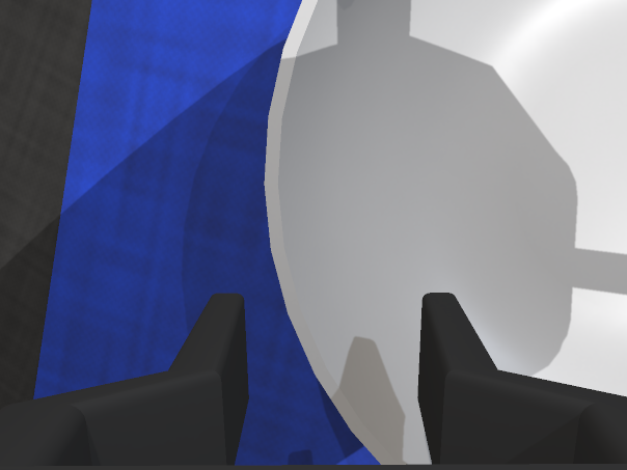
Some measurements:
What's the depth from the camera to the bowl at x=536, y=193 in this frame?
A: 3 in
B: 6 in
B
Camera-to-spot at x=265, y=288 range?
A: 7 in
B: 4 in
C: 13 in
A
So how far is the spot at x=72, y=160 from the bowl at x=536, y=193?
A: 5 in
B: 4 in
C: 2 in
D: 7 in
A
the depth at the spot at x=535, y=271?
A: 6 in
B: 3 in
A
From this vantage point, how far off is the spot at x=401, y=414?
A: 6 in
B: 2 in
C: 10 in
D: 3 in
A
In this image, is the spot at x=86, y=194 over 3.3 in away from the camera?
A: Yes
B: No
A
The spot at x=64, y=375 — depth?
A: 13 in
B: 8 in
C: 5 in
B
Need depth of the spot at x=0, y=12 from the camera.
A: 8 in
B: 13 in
A
